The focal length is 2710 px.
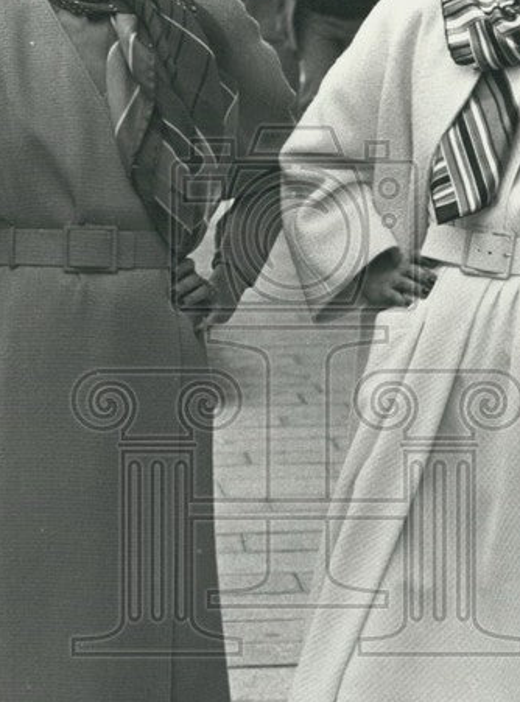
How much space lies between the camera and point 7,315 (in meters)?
3.84

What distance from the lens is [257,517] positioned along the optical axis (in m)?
8.16

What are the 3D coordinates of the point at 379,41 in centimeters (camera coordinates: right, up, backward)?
(17, 44, -386)

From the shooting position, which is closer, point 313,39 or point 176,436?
point 176,436

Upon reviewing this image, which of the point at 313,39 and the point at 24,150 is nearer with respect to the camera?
the point at 24,150

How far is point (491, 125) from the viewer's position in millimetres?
3719

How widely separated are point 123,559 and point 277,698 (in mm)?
2264

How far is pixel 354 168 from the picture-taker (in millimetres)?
3892

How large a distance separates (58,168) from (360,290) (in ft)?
1.52

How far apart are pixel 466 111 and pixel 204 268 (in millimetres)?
565

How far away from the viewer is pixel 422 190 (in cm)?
383

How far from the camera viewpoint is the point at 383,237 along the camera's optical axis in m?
3.84

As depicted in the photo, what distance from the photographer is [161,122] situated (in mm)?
3811

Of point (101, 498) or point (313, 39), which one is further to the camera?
point (313, 39)

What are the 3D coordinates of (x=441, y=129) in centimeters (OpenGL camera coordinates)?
(25, 31, -375)

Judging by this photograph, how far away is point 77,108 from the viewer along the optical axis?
12.5 ft

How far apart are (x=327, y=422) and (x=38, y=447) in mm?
5602

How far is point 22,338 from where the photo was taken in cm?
383

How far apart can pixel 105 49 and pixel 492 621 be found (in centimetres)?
97

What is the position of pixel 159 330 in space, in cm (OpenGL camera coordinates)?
(-14, 3, -386)

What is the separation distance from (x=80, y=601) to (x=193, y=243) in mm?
541
